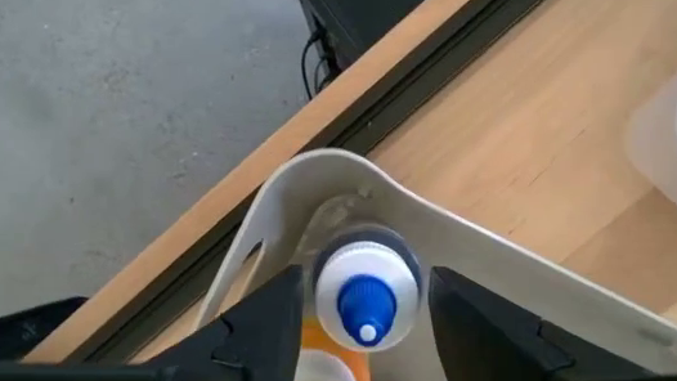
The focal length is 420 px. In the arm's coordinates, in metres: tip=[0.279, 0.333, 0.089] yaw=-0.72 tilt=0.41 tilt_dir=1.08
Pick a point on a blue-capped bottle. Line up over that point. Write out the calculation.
Blue-capped bottle: at (367, 269)
Going straight down, the gripper lands at: (365, 284)
Gap right in the picture ≈ 0.000 m
Gap up in the picture ≈ 0.004 m
Picture right, in the arm's axes = (cos(yaw), sin(yaw)) = (cos(-0.72), sin(-0.72)) = (0.752, -0.659)
Picture up, in the arm's axes = (-sin(yaw), cos(yaw)) = (0.659, 0.752)
Move = gap right · picture right + gap up · picture up = 0.000 · (0.752, -0.659) + 0.004 · (0.659, 0.752) = (0.003, 0.003) m
Goal = tip + move = (0.279, 0.333) + (0.003, 0.003) = (0.282, 0.336) m
Distance to move = √(0.003² + 0.003²) = 0.004 m
Lined up already (within 0.02 m)? 0.004 < 0.02, so yes
